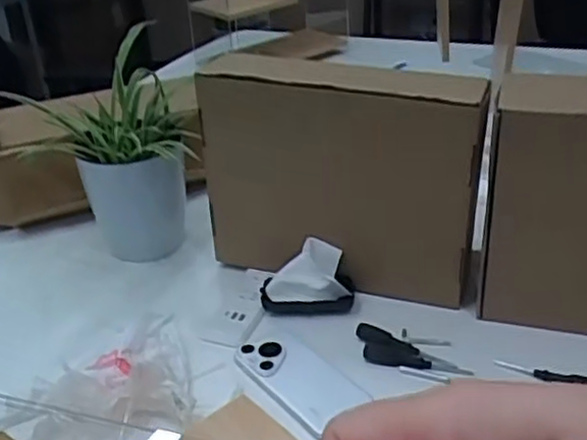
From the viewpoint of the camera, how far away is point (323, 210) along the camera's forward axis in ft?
3.580

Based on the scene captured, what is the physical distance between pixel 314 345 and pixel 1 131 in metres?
0.798

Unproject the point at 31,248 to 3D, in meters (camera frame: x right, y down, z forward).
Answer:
(-0.394, 0.042, 1.040)

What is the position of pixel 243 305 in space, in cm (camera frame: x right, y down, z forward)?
(-6.2, 10.4, 84.5)

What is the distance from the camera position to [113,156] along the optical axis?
3.012 feet

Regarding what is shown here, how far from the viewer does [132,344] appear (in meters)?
0.790

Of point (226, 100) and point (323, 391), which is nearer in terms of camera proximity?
point (323, 391)

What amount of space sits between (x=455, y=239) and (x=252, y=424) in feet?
1.834

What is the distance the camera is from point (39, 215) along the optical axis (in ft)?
3.487

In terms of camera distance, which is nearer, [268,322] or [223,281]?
[268,322]

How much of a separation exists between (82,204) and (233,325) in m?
0.375

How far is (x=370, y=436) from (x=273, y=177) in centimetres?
84.2

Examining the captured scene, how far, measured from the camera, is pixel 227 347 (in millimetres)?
779

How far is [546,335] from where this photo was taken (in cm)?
77.4

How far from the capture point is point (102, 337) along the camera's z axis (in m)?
0.829

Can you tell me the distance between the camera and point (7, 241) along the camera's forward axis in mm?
1087

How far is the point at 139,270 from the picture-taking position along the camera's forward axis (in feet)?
3.060

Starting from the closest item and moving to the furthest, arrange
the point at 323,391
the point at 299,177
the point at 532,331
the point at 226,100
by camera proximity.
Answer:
the point at 323,391 → the point at 532,331 → the point at 226,100 → the point at 299,177

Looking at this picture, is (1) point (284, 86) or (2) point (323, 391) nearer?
(2) point (323, 391)

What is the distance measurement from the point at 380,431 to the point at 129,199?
77.3 cm

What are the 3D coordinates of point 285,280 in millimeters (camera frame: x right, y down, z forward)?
(-9, 75, 854)

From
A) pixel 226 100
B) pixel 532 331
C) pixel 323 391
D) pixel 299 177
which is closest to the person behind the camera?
pixel 323 391

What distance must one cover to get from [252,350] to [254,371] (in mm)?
31
